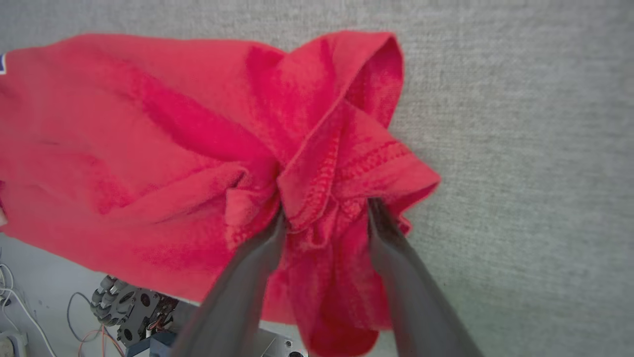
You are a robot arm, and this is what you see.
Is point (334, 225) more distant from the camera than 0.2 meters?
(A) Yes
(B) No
B
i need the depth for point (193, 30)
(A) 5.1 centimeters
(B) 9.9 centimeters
B
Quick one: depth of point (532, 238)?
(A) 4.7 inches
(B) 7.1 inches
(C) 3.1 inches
C
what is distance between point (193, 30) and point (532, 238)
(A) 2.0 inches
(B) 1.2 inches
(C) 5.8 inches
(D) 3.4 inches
C
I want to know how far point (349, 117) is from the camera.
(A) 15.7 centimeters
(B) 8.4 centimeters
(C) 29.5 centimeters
B
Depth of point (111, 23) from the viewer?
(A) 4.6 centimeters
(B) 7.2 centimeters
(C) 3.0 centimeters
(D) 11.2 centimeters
D
